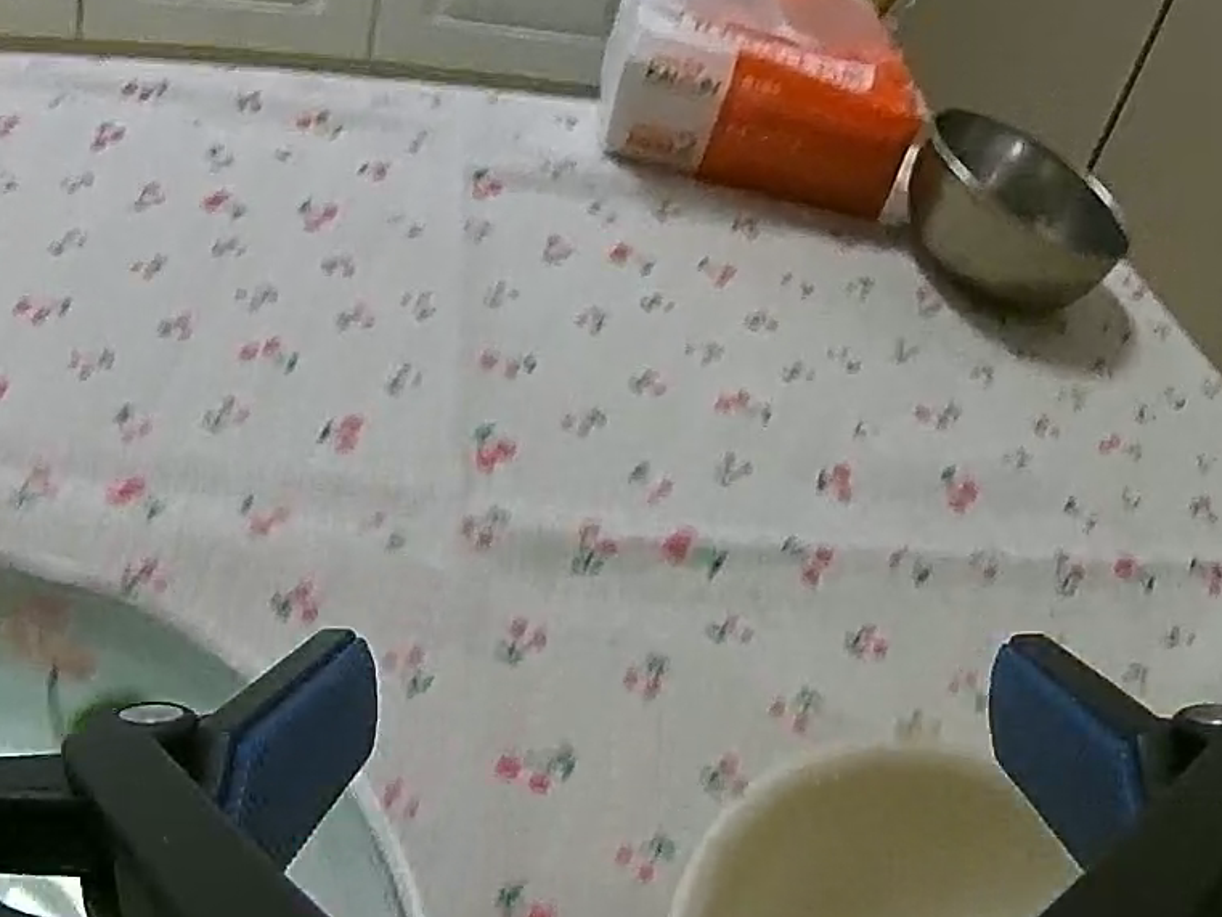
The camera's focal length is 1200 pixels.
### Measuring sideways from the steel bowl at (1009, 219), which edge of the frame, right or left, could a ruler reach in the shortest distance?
Right

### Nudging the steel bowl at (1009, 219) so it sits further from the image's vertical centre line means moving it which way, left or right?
Right

